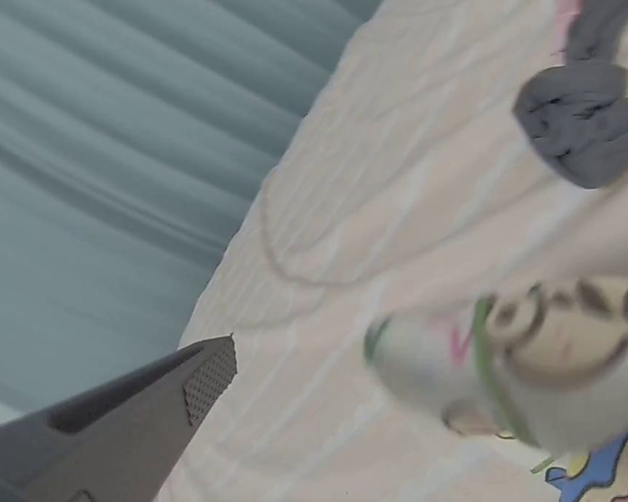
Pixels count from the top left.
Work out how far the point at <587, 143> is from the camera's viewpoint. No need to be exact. 16 cm.
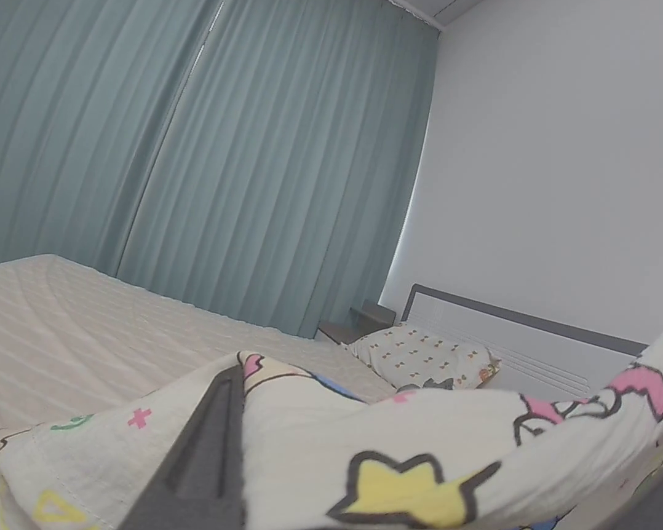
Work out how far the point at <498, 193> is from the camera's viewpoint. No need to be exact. 160 cm.
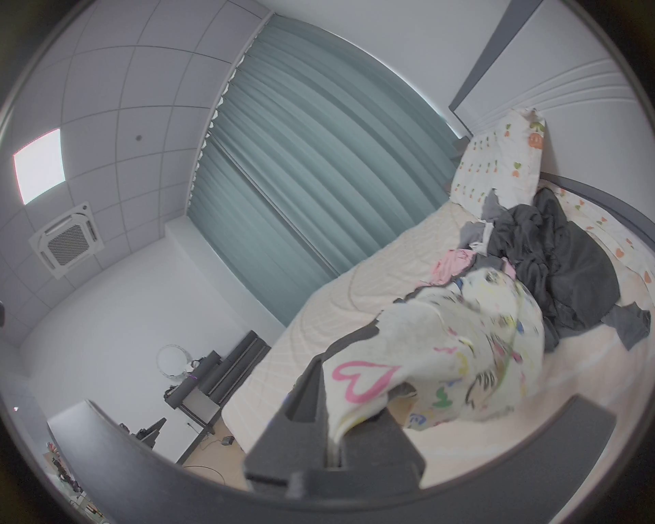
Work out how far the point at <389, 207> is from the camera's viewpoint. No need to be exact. 145 cm.
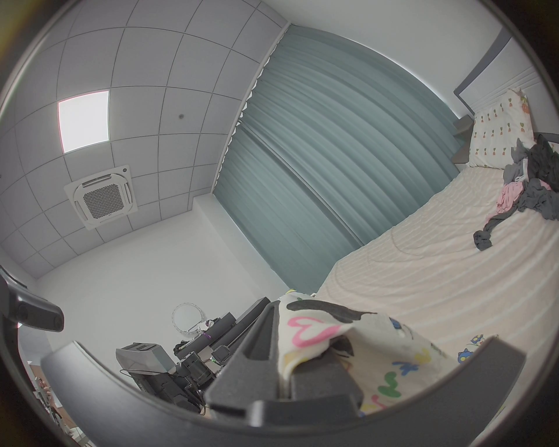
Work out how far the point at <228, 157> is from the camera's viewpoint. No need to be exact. 252 cm.
